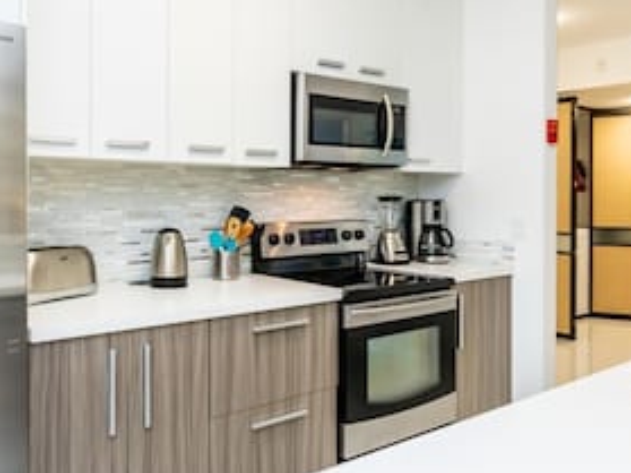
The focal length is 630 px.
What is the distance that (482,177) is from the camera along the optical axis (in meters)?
3.54

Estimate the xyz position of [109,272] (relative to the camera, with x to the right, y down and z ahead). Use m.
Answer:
(-0.84, 0.14, 2.45)

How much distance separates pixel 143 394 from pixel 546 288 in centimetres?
219

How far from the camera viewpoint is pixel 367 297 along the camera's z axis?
2.53 metres

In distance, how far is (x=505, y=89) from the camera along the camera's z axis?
135 inches

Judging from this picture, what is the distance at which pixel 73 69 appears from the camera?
2010 mm

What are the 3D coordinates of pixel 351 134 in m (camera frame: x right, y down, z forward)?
(0.15, -0.47, 2.91)

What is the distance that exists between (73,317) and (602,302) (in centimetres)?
663

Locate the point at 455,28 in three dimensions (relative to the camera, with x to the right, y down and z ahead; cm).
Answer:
(74, -114, 353)

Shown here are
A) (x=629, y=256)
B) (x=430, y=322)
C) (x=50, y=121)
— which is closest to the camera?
(x=50, y=121)

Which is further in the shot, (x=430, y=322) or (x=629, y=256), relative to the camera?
(x=629, y=256)

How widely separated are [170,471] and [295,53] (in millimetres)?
1758

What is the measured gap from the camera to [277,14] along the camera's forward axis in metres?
2.64

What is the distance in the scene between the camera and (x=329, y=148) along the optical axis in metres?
2.79

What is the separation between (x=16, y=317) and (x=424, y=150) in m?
2.38

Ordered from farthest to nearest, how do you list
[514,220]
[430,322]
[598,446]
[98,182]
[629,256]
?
[629,256] → [514,220] → [430,322] → [98,182] → [598,446]

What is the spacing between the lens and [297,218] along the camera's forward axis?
124 inches

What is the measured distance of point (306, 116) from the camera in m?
2.71

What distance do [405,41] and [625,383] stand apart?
2.26 metres

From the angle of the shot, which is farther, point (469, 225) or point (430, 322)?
point (469, 225)

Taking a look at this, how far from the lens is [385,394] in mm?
2651

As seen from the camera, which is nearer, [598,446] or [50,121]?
[598,446]

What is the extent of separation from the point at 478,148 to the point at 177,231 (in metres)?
1.83
